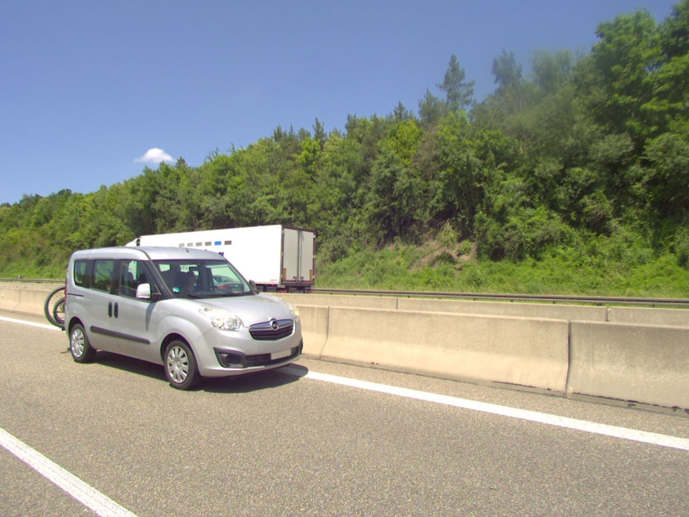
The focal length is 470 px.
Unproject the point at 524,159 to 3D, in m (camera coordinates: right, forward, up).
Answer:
(13.41, 36.91, 7.24)

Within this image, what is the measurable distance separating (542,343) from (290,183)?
44.8 meters

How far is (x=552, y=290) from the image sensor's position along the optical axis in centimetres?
2755

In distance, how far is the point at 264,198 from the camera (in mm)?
47993

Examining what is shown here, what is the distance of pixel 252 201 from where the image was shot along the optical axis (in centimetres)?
4897

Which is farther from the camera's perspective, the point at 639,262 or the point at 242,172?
the point at 242,172

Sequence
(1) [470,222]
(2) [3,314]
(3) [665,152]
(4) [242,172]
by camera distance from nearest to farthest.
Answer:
(2) [3,314] < (3) [665,152] < (1) [470,222] < (4) [242,172]

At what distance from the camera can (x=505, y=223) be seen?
33.9 meters

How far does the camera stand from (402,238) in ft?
136

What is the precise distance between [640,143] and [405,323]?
3270 centimetres

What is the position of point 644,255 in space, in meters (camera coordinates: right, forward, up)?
(17.13, 28.81, 0.15)

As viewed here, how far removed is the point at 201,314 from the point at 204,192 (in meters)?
54.7

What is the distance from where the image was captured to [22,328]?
11828 millimetres

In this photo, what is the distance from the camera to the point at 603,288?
86.7 ft

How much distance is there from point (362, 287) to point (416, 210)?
8.16m

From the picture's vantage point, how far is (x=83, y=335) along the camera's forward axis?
7.03m

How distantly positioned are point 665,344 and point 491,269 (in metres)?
28.8

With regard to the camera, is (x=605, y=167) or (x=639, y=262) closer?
(x=639, y=262)

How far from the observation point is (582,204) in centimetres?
3276

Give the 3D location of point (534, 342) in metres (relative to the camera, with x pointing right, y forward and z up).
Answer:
(2.22, 5.77, -0.96)

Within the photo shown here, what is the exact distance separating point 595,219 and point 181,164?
63929 millimetres

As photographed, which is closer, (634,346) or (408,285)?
(634,346)

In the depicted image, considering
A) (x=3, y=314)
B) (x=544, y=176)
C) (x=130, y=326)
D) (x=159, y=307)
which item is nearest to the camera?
(x=159, y=307)
